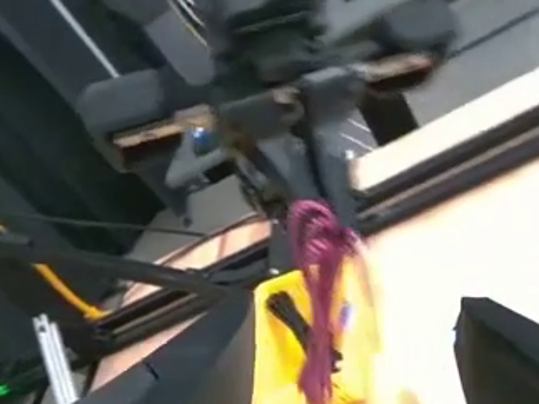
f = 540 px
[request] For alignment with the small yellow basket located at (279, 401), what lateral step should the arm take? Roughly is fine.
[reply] 4 cm to the left
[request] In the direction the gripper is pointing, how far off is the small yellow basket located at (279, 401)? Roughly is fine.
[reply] 30 cm
